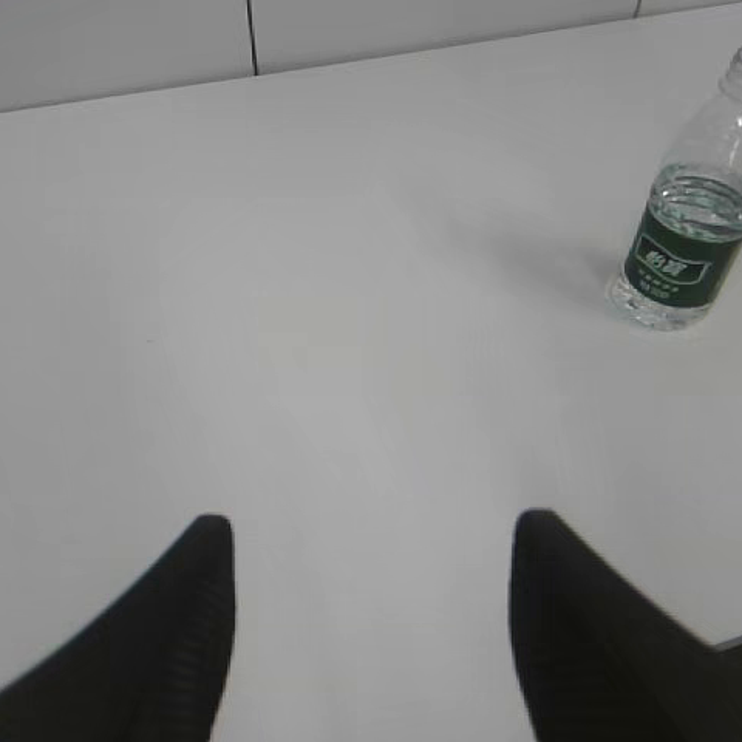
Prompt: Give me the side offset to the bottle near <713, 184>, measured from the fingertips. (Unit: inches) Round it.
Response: 7 inches to the right

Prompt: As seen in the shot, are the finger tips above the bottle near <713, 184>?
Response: no

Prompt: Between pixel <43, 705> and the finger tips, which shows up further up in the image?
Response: the finger tips

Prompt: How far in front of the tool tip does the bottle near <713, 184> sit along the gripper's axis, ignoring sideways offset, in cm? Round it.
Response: 29 centimeters

